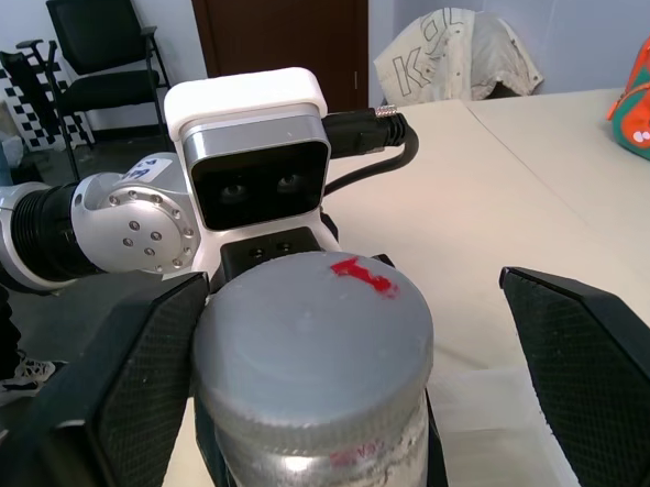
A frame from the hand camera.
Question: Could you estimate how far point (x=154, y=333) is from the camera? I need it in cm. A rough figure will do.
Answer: I'd say 7 centimeters.

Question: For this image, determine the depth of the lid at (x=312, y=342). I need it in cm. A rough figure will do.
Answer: Somewhere near 8 centimeters.

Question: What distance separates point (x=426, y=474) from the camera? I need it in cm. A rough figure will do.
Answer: 10 centimeters from the camera.

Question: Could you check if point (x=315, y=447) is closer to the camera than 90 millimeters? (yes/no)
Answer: yes

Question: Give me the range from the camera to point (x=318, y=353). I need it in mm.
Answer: Point (x=318, y=353) sits about 79 millimeters away.

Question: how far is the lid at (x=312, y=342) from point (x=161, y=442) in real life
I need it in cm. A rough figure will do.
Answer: Somewhere around 3 centimeters.

